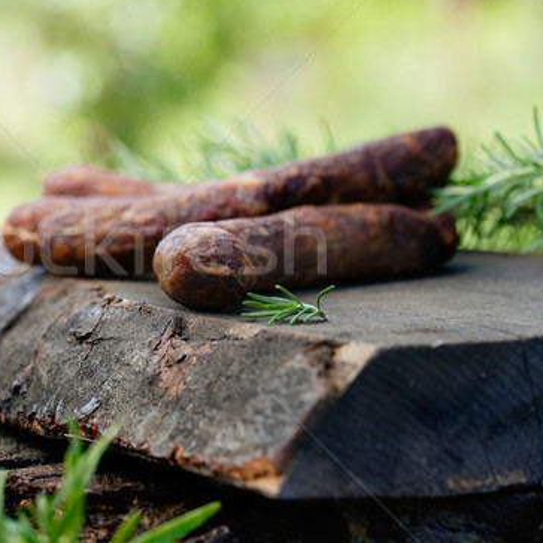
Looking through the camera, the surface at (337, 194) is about 40.4 centimetres away.
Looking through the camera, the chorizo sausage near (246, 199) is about 38.6 centimetres away.
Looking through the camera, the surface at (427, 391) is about 30.1 centimetres away.
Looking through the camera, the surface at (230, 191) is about 38.6 centimetres away.
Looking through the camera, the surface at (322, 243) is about 37.9 centimetres away.
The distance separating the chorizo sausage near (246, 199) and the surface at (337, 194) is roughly 3.8 centimetres.
